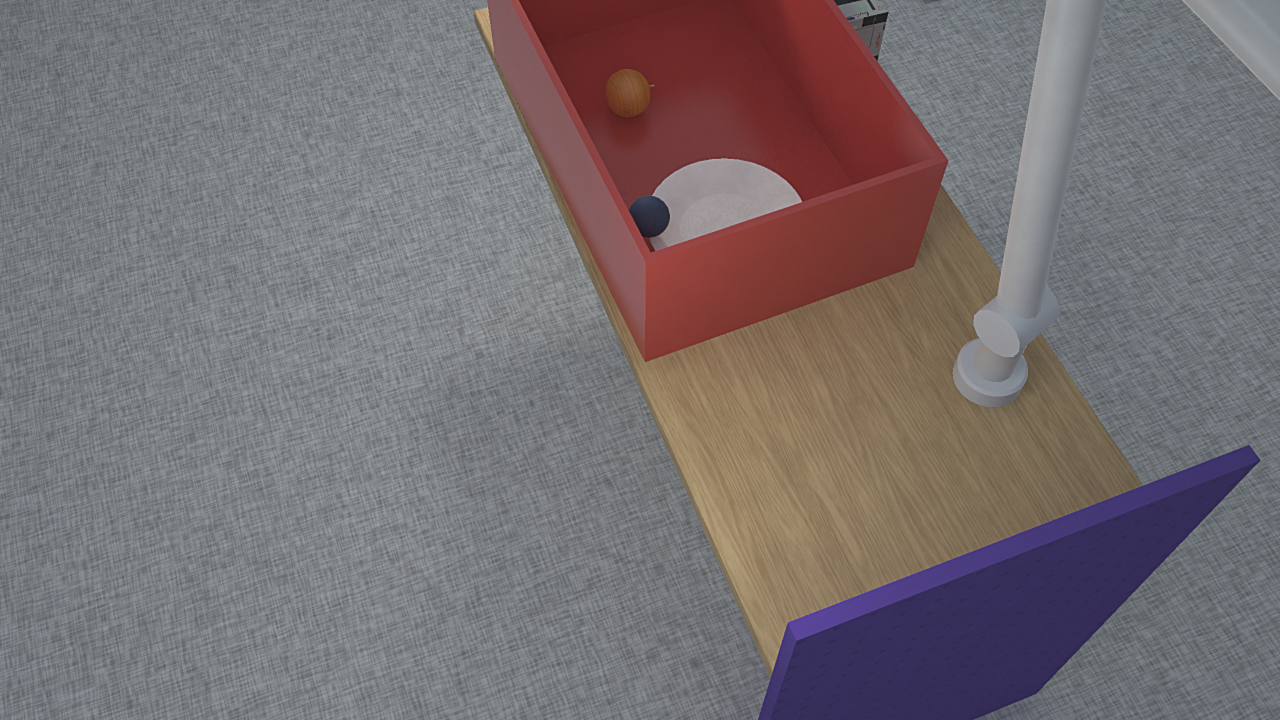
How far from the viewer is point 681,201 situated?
171.0cm

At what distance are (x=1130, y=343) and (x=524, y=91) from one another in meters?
1.336

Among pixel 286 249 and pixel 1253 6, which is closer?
pixel 1253 6

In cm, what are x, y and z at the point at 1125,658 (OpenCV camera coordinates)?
(81.7, 50.2, 204.2)

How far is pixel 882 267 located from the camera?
163.1cm

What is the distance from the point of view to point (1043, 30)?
1133mm

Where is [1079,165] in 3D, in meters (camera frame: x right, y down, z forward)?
(0.945, -0.418, 2.609)

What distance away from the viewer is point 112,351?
92.88 inches

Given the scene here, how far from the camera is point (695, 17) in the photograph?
1.916m

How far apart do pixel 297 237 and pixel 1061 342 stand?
5.092 ft

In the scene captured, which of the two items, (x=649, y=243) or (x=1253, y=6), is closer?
(x=1253, y=6)

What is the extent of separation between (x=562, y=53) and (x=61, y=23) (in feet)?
5.219

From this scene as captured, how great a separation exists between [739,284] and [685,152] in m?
0.330

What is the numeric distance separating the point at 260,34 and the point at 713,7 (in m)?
1.348

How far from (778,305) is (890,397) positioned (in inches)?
7.43

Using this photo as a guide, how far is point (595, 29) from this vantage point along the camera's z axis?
6.224ft

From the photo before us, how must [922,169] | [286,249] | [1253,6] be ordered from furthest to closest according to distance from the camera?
[286,249]
[922,169]
[1253,6]

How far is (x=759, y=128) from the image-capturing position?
179.3 centimetres

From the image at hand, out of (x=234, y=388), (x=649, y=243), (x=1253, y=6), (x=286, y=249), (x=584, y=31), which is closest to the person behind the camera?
(x=1253, y=6)

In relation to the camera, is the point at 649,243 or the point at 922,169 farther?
the point at 649,243

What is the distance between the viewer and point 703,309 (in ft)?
5.032

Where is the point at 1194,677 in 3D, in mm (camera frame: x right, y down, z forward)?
(925, 530, 2025)

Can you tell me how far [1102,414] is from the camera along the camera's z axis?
2288 mm
